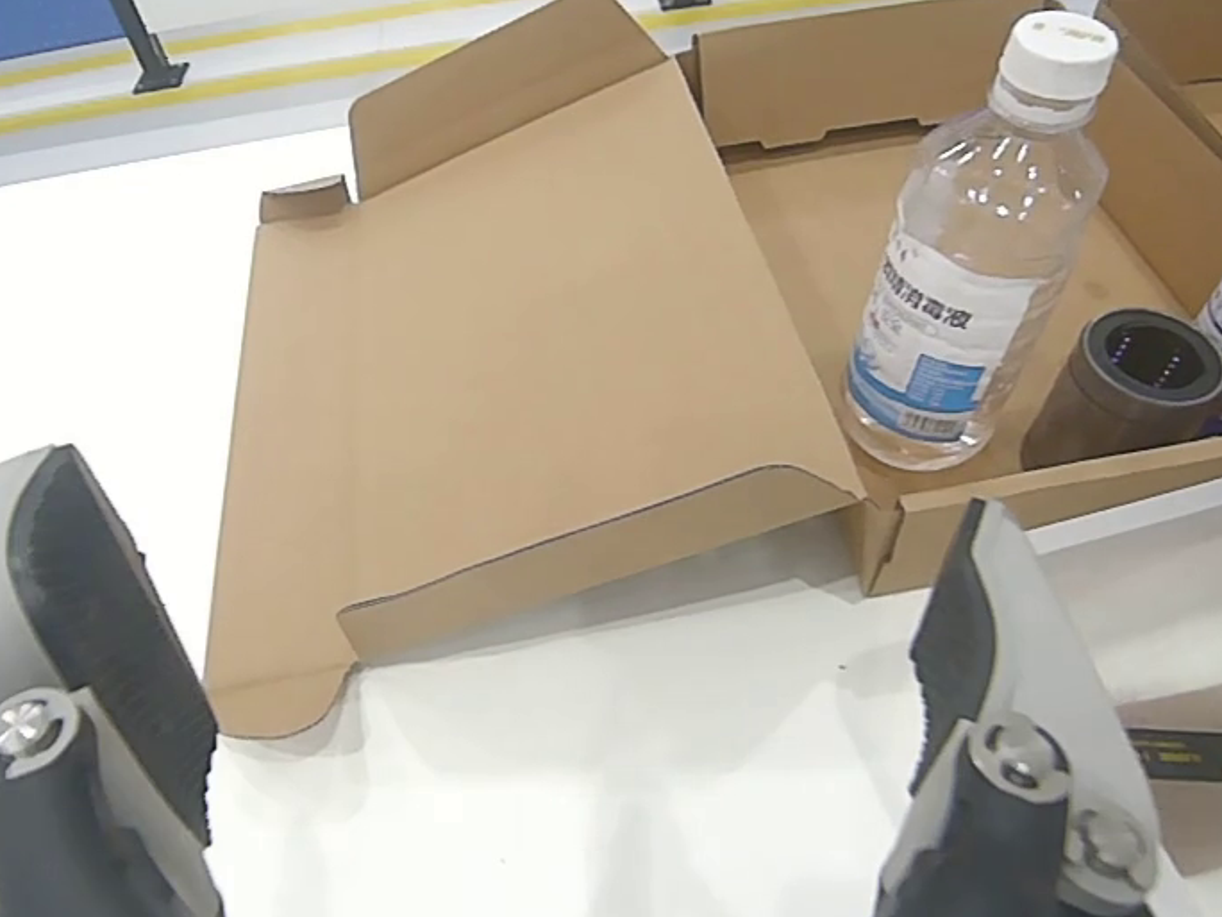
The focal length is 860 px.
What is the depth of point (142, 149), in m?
2.205
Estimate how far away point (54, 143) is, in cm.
228.8
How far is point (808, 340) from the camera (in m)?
0.427
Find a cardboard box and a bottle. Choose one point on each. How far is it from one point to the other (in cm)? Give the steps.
Cardboard box: at (569, 340), depth ≈ 38.9 cm
Bottle: at (997, 202), depth ≈ 27.4 cm
Difference across the image ≈ 13.7 cm
Depth difference = 38.9 - 27.4 = 11.5 cm
Straight-line distance = √(difference across the image² + depth difference²) = √(13.7² + 11.5²) = 17.9 cm
